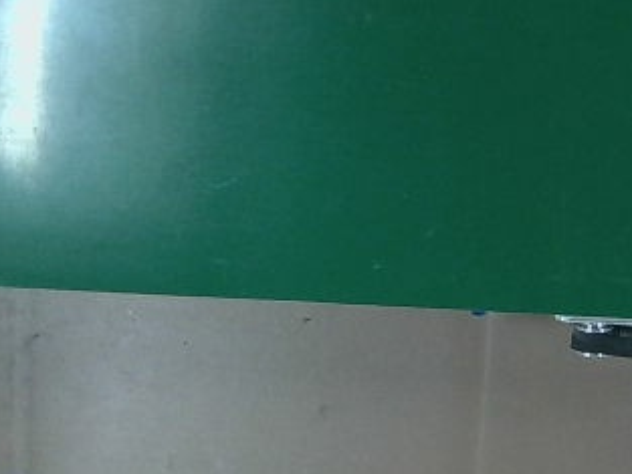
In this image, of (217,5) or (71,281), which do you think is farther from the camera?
(71,281)

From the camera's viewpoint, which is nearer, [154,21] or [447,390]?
[154,21]

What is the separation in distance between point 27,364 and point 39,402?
0.88 inches

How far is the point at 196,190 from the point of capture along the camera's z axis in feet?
1.415

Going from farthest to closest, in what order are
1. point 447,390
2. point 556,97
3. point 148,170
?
point 447,390, point 148,170, point 556,97

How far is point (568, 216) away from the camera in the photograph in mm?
413

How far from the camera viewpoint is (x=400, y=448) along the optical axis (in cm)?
51.9

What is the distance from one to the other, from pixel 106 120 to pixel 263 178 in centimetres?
7.5

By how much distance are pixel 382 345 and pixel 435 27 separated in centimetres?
18.5

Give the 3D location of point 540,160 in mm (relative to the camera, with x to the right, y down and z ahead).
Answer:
(100, -34, 410)

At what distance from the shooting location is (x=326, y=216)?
0.427 metres

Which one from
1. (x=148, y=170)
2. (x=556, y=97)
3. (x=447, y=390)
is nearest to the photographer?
(x=556, y=97)

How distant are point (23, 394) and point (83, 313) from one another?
0.190ft

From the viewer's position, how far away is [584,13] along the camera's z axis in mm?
396

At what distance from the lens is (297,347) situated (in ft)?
1.692

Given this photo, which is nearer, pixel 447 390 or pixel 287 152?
pixel 287 152

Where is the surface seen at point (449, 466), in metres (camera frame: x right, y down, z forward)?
(0.074, 0.127, 0.518)

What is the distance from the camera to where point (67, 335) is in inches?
20.86

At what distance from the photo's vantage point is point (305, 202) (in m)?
0.427

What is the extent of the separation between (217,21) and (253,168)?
67mm

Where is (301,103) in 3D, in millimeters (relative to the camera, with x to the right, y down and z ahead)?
(-6, -60, 419)

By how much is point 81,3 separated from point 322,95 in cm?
11.3

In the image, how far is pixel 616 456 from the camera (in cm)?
50.5
